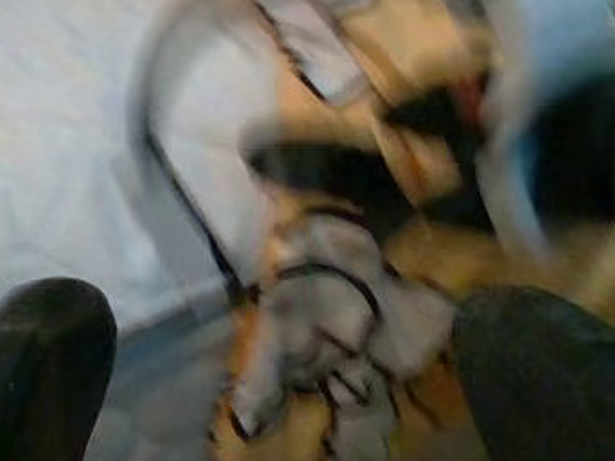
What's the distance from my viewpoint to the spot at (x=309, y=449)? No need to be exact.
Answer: 47 cm
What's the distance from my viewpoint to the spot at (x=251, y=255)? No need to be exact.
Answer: 42 cm
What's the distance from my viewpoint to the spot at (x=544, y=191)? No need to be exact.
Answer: 23 cm
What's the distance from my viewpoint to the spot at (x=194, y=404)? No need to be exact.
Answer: 44 cm
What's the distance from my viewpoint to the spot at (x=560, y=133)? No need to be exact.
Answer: 22 cm
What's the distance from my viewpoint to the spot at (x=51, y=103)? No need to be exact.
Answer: 42 cm
